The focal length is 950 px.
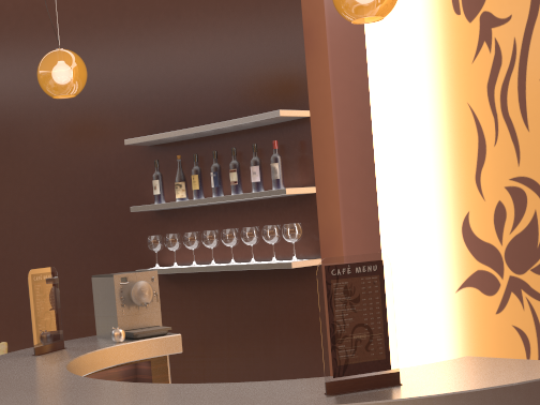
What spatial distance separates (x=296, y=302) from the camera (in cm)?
578

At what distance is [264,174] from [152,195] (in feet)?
3.14

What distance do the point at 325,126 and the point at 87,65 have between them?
1.97 m

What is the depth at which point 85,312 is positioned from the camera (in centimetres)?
678

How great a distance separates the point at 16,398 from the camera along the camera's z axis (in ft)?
10.5

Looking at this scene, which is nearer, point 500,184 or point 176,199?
point 500,184

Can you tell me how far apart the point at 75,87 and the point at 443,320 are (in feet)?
8.67

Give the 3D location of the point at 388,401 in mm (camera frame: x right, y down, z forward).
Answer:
(337, 568, 2724)

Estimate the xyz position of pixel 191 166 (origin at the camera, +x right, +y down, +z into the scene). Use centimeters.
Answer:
(-52, -24, 629)

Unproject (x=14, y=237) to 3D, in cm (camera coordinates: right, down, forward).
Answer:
(-192, 26, 701)

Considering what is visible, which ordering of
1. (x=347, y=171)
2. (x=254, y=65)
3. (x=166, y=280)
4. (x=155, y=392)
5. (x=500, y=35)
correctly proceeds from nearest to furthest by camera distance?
(x=155, y=392) < (x=500, y=35) < (x=254, y=65) < (x=166, y=280) < (x=347, y=171)

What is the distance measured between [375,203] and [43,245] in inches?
96.5

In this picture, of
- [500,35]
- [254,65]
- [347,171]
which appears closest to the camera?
[500,35]

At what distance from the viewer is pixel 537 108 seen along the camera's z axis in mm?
5311

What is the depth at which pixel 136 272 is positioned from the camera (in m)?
4.96

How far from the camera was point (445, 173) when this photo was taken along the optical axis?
588 cm

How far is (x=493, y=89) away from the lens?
219 inches

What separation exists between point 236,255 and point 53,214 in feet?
5.27

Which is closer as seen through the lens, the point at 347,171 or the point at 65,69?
the point at 65,69

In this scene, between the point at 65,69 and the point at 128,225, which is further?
the point at 128,225

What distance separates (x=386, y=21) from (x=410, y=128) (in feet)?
2.33

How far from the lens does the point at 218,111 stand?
20.2 ft

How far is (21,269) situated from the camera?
6.99m
